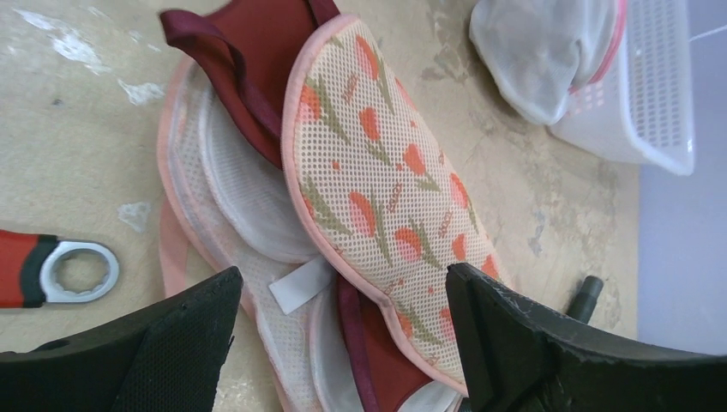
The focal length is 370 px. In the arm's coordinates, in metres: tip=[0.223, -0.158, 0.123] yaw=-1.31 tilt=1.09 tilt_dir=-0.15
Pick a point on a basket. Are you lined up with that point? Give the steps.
Basket: at (627, 120)
Going straight down, the gripper lands at: (260, 265)
Gap right in the image ≈ 0.349 m
Gap up in the image ≈ 0.145 m
Image right, in the arm's axes = (cos(yaw), sin(yaw)) = (cos(-1.31), sin(-1.31)) = (0.258, -0.966)
Image up, in the arm's axes = (-sin(yaw), cos(yaw)) = (0.966, 0.258)
Move = gap right × image right + gap up × image up = 0.349 × (0.258, -0.966) + 0.145 × (0.966, 0.258) = (0.230, -0.300) m
Goal = tip + move = (0.223, -0.158) + (0.230, -0.300) = (0.453, -0.458) m
Distance to move = √(0.230² + (-0.300)²) = 0.378 m
Lined up (within 0.02 m)? 0.378 ≥ 0.02, so no
